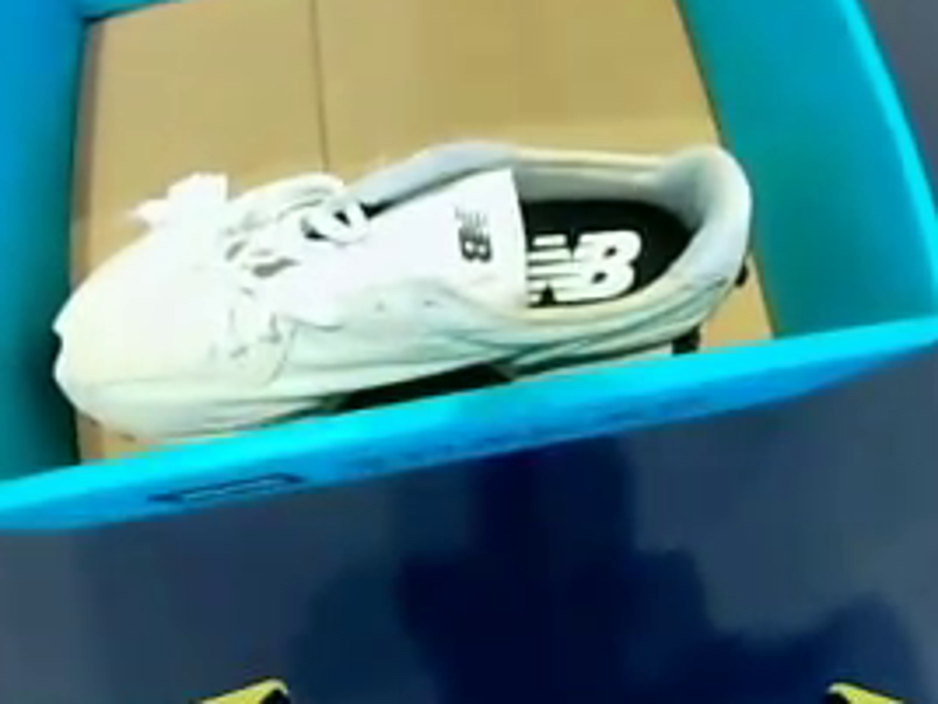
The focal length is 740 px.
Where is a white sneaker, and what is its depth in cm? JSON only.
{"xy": [295, 295], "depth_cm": 23.7}
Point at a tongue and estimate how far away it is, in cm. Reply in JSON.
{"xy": [460, 236], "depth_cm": 24.3}
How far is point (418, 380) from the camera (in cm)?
27.6
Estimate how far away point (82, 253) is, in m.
0.313
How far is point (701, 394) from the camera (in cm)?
25.1
